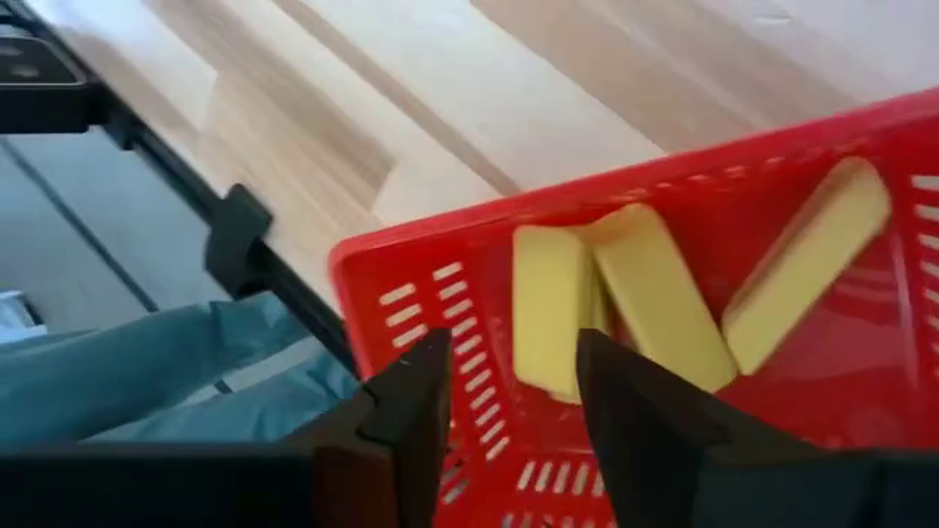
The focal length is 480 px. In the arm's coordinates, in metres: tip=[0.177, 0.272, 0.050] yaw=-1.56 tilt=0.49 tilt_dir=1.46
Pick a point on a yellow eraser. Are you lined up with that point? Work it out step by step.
Yellow eraser: pixel (842, 214)
Spot straight below the gripper: (562, 298)
Gap right in the image ~ 0.062 m
Gap up in the image ~ 0.029 m
Image right, in the arm's axes = (cos(yaw), sin(yaw)) = (cos(-1.56), sin(-1.56)) = (0.011, -1.000)
Image up, in the arm's axes = (-sin(yaw), cos(yaw)) = (1.000, 0.011)
Move = gap right * image right + gap up * image up = 0.062 * (0.011, -1.000) + 0.029 * (1.000, 0.011) = (0.030, -0.062) m
New position = tip + move = (0.177, 0.272) + (0.030, -0.062) = (0.207, 0.210) m
Distance to move = sqrt(0.030**2 + (-0.062)**2) = 0.069 m
Lined up (within 0.02 m)? 0.069 >= 0.02, so no
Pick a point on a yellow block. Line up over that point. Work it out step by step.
Yellow block: pixel (552, 266)
Spot straight below the gripper: (562, 298)
Gap right in the image ~ -0.004 m
Gap up in the image ~ 0.010 m
Image right, in the arm's axes = (cos(yaw), sin(yaw)) = (cos(-1.56), sin(-1.56)) = (0.011, -1.000)
Image up, in the arm's axes = (-sin(yaw), cos(yaw)) = (1.000, 0.011)
Move = gap right * image right + gap up * image up = -0.004 * (0.011, -1.000) + 0.010 * (1.000, 0.011) = (0.010, 0.004) m
New position = tip + move = (0.177, 0.272) + (0.010, 0.004) = (0.187, 0.276) m
Distance to move = sqrt(0.010**2 + 0.004**2) = 0.011 m
Lined up before moving (within 0.02 m)? 0.011 < 0.02, so yes
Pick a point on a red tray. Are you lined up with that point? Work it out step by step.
Red tray: pixel (842, 389)
Spot straight below the gripper: (562, 298)
Gap right in the image ~ 0.076 m
Gap up in the image ~ -0.023 m
Image right, in the arm's axes = (cos(yaw), sin(yaw)) = (cos(-1.56), sin(-1.56)) = (0.011, -1.000)
Image up, in the arm's axes = (-sin(yaw), cos(yaw)) = (1.000, 0.011)
Move = gap right * image right + gap up * image up = 0.076 * (0.011, -1.000) + (-0.023) * (1.000, 0.011) = (-0.022, -0.076) m
New position = tip + move = (0.177, 0.272) + (-0.022, -0.076) = (0.155, 0.196) m
Distance to move = sqrt((-0.022)**2 + (-0.076)**2) = 0.079 m
Lined up (within 0.02 m)? 0.079 >= 0.02, so no
